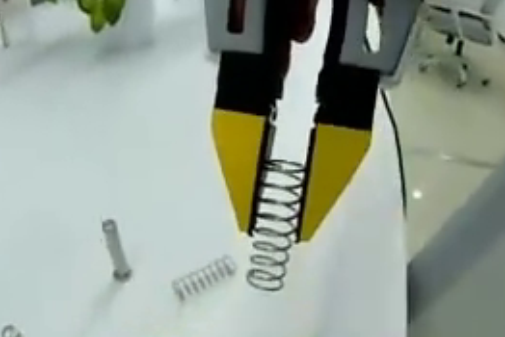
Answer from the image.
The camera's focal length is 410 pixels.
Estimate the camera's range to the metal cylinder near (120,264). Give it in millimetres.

304 mm

